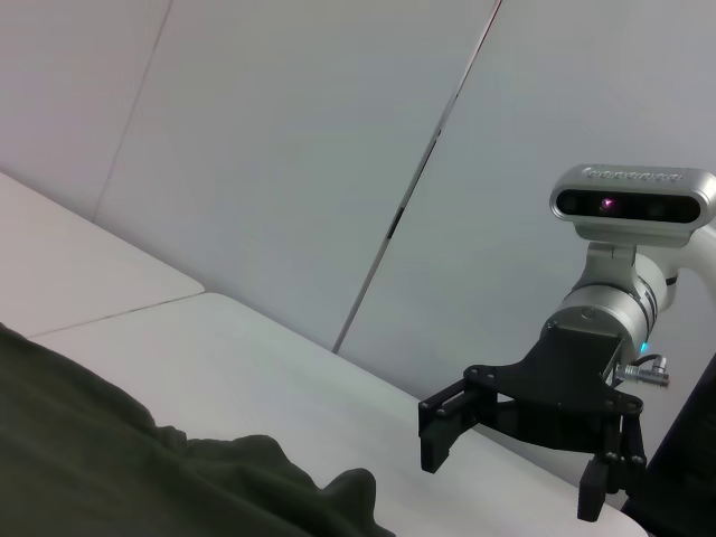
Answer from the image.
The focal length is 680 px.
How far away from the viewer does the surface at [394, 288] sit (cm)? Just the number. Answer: 81.2
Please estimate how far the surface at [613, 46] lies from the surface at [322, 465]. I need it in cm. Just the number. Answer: 52.1
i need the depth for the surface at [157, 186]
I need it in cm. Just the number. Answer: 87.8
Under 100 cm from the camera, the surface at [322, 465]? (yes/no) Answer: yes
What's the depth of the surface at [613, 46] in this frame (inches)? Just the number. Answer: 28.4
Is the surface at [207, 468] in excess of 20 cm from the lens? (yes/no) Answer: yes
